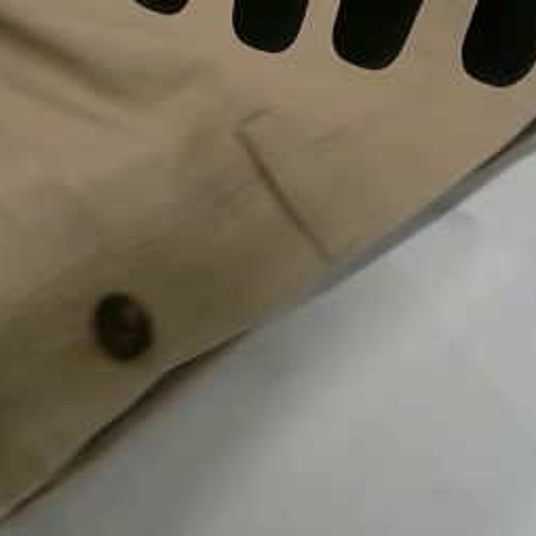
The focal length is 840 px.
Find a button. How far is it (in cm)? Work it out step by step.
Position in the image: (123, 323)
Edge pixels: (93, 328), (152, 328)
Size in pixels = 152 - 93 = 59 px
Real size ≈ 1.8 cm
Distance = focal length × real size / size in pixels = 840 × 1.8 / 59 = 25.6 cm
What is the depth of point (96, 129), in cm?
29.3
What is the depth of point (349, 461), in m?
0.26
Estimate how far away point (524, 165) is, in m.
0.36
